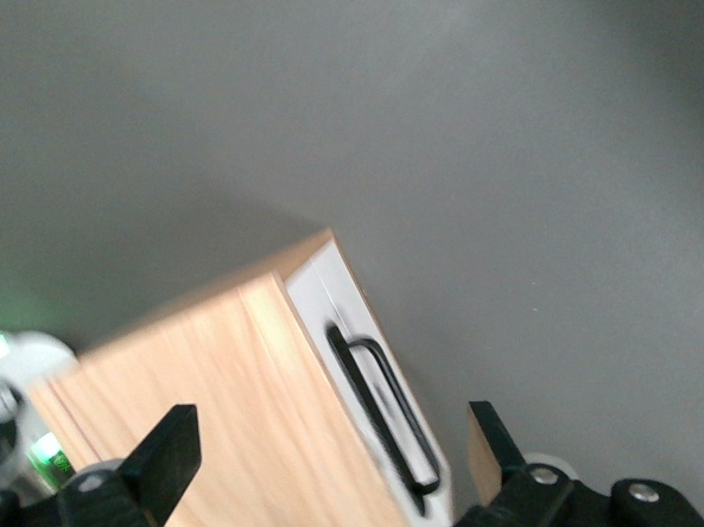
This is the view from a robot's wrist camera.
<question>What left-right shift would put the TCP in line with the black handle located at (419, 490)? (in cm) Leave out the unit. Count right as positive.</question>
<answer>6.3</answer>
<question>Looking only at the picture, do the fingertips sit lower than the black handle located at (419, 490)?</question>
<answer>no</answer>
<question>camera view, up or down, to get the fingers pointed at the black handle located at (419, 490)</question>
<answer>down</answer>
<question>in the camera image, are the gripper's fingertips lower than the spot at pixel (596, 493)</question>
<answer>no</answer>
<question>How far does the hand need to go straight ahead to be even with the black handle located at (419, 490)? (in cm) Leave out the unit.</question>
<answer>25.1</answer>
